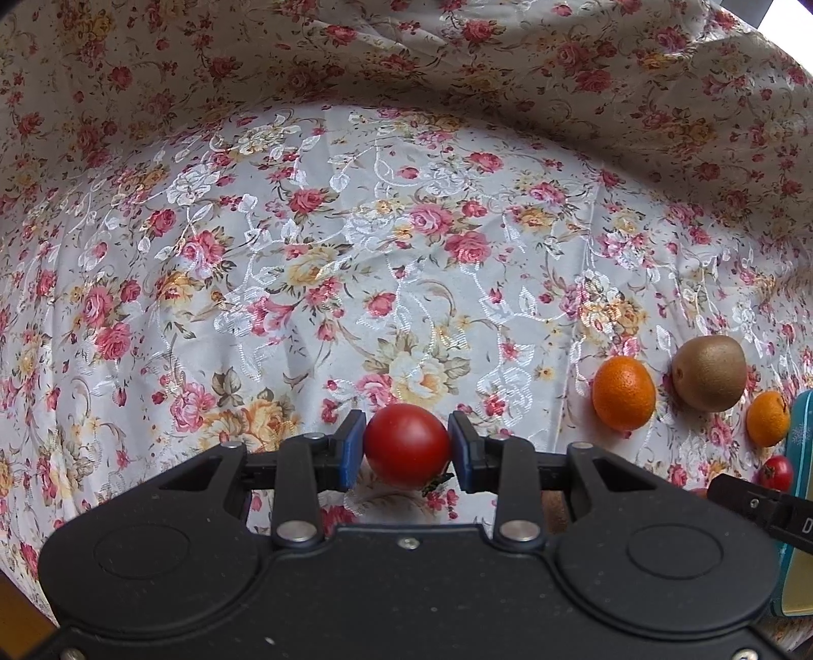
### Can I get the width of the red tomato in cm? Just the number.
3.1

### What is the distance between the kiwi at pixel x=709, y=373 and the flowery cloth at pixel x=355, y=253, measured point to point in cm? Just the number.
22.5

### What's the depth of the red tomato in this frame in cm? Just the number.
12.7

